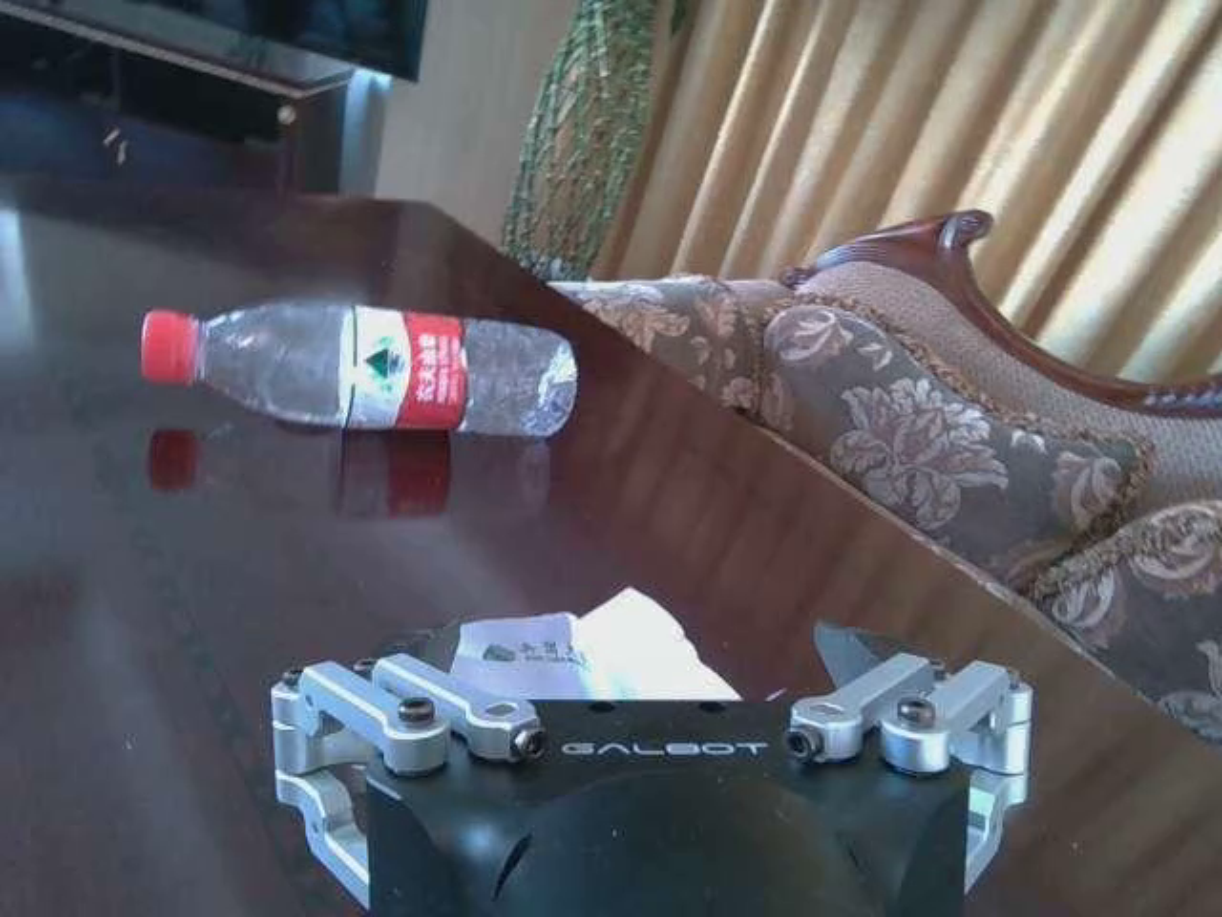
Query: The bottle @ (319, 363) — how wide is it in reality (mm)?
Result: I'd estimate 59 mm.
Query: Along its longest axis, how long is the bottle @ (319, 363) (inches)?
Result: Around 8.2 in long.
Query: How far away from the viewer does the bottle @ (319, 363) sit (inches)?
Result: It's roughly 13.9 in from the lens.
